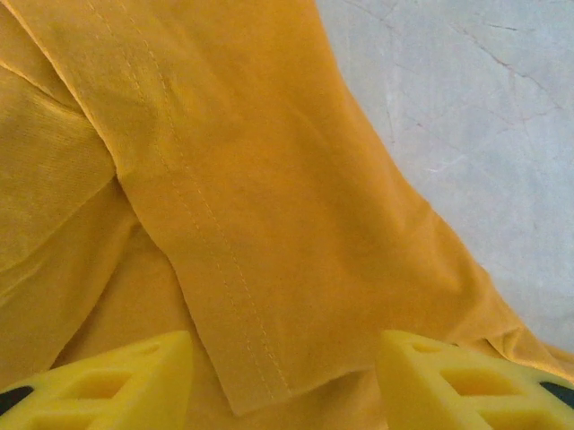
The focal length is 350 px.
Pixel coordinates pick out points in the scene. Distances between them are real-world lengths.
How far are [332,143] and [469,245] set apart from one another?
83mm

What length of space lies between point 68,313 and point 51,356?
0.013 meters

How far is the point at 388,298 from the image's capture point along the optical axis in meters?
0.122

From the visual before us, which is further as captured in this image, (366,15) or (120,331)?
(366,15)

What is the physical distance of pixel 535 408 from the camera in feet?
0.189

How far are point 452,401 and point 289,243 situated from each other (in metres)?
0.069

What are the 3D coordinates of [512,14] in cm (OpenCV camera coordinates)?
(10.5, -9.2, 15.8)

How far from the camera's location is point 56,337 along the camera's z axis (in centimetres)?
10.5

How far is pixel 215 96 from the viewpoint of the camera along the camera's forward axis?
0.387 ft

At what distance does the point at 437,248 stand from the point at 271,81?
8.4 cm

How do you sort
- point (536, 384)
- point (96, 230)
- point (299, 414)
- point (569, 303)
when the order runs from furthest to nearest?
point (569, 303) > point (299, 414) > point (96, 230) > point (536, 384)

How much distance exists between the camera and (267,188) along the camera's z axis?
11.8cm

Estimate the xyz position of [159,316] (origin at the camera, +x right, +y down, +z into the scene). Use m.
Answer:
(-0.042, 0.035, 0.120)

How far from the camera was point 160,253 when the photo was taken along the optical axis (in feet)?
0.397

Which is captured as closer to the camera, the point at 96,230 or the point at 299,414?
the point at 96,230

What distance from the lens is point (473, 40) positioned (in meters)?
0.154

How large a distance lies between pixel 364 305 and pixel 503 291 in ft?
0.257

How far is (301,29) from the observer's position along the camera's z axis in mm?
126

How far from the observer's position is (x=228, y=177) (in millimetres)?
116

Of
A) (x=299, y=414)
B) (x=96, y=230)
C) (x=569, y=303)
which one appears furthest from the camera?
(x=569, y=303)

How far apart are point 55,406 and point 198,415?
7.2 cm

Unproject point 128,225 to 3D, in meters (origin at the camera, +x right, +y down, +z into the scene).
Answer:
(-0.051, 0.003, 0.117)
